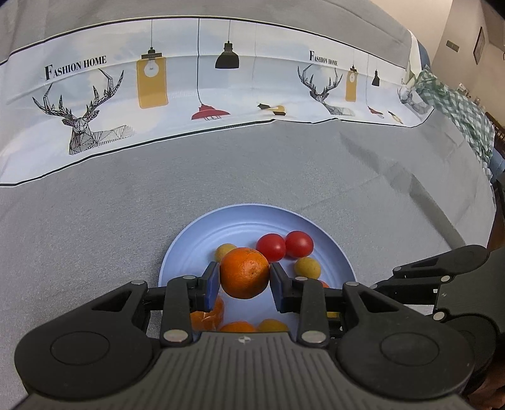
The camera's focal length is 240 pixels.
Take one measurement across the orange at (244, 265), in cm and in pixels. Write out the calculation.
True span ≈ 3.4 cm
Edges: (243, 247), (246, 299)
Span in the image = sqrt((246 - 243)^2 + (299 - 247)^2) = 52 px
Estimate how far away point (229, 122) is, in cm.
42.4
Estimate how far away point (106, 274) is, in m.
0.206
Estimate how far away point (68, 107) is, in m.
0.328
